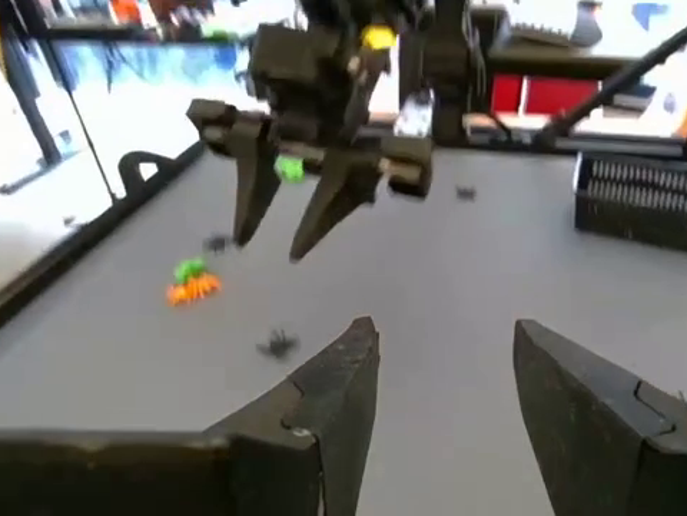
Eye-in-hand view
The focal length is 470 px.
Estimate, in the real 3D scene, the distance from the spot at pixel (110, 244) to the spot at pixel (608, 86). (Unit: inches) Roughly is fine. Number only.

26

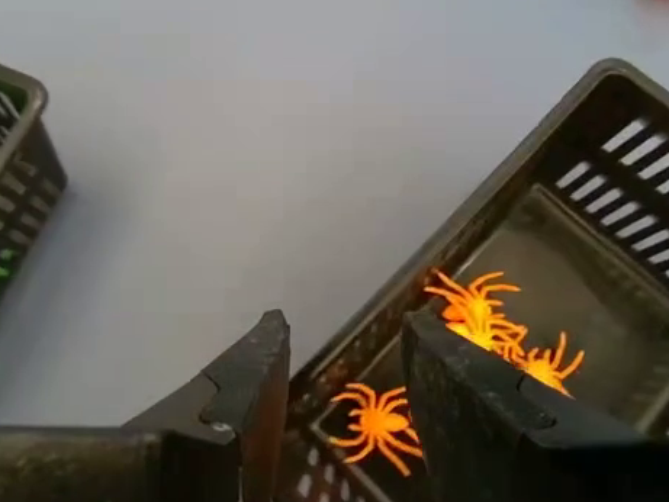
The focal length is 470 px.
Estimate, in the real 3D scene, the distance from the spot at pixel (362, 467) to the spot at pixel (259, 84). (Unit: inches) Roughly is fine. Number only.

6

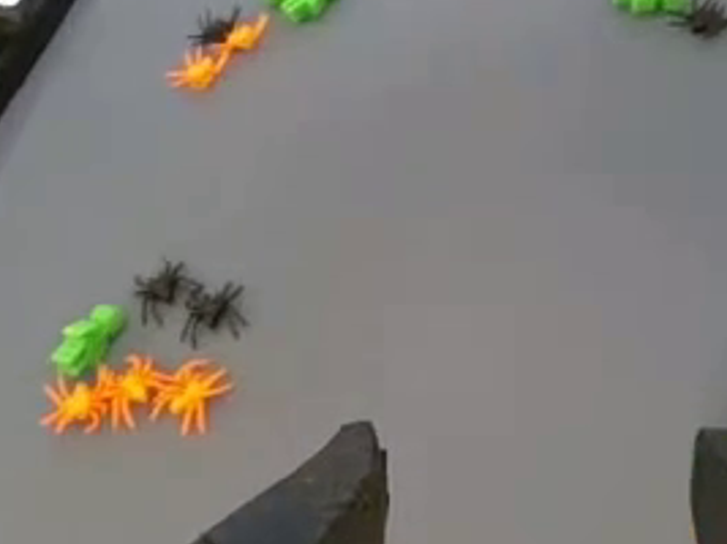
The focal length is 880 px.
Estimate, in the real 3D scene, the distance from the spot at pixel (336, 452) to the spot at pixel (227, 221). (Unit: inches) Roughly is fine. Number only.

12

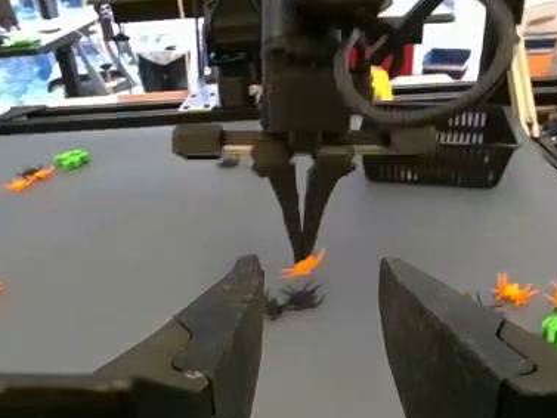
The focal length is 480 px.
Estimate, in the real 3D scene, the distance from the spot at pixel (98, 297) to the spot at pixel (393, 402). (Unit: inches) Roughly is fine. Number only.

9

